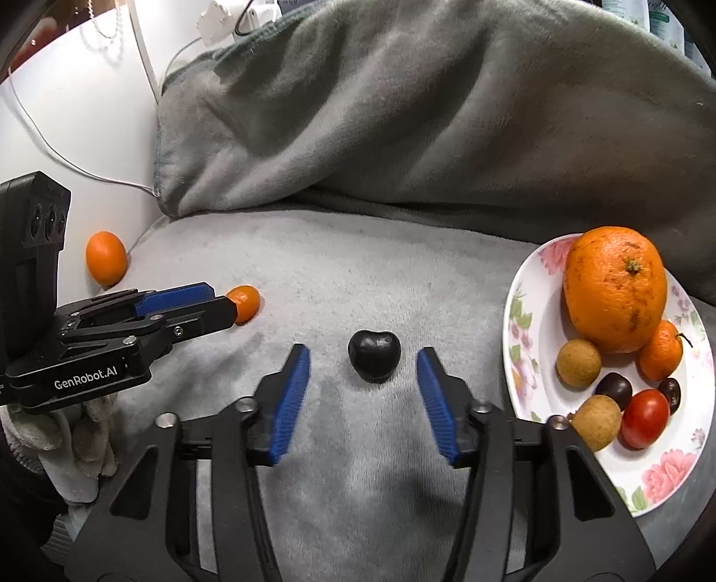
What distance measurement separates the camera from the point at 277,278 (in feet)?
0.683

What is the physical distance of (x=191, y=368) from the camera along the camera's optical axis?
0.166m

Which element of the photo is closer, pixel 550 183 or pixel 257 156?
pixel 550 183

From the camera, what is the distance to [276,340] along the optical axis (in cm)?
17.2

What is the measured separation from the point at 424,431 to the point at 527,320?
3.06 inches

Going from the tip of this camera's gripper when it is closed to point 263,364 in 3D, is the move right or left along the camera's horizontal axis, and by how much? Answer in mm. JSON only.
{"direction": "left", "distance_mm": 62}

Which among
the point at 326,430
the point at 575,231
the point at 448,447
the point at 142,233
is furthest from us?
the point at 142,233

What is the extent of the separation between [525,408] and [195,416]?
0.185 meters

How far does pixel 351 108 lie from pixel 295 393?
183mm

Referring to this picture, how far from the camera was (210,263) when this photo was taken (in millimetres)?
239

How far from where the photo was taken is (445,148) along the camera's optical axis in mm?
165

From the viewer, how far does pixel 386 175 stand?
210 millimetres

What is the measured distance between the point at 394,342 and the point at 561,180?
0.502 feet

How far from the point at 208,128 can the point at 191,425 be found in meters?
0.320

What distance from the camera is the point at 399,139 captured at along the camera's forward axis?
17.9cm

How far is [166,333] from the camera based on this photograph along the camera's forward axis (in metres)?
0.107

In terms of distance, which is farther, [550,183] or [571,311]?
[550,183]

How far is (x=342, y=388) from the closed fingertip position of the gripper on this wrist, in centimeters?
2.9

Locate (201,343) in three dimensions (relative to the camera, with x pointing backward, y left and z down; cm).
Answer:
(-17.9, 12.0, 4.5)

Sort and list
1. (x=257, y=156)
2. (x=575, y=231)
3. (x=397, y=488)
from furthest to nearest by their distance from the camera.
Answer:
(x=257, y=156) > (x=575, y=231) > (x=397, y=488)

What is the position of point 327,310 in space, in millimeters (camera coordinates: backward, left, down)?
(-181, 22, 18)

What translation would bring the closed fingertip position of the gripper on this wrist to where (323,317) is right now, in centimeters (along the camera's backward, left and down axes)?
(-4.8, 2.5, -1.4)

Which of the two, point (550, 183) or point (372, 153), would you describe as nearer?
point (550, 183)

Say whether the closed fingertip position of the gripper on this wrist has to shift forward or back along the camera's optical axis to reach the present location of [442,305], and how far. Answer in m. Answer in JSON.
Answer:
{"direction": "forward", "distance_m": 0.038}

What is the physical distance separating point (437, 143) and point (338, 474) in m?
0.207

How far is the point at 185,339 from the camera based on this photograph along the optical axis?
0.119m

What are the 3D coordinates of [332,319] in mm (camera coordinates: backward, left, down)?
(-175, 18, 24)
